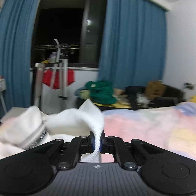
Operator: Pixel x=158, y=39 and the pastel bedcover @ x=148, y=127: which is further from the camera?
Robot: pixel x=158, y=39
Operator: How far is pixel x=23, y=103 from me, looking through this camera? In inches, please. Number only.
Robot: 63.6
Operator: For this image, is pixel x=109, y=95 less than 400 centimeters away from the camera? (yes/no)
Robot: yes
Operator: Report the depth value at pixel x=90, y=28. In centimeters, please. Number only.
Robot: 173.8
